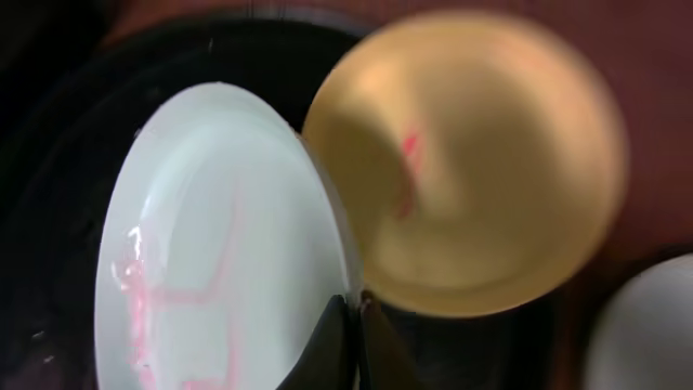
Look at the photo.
the surface at (250, 166) depth ... 4.2 inches.
depth at the plate @ (218, 272) ... 4.8 inches.
farther item, the surface at (365, 38) vs the surface at (416, 26) ... The surface at (365, 38).
sensor-to-surface at (658, 206) distance ... 9.4 inches.
point-to-point distance the surface at (658, 206)–the plate @ (218, 272) ... 11.3 inches.
Euclidean the surface at (365, 38)–the surface at (250, 166) ... 7.3 inches.
depth at the surface at (433, 141) ... 8.9 inches.
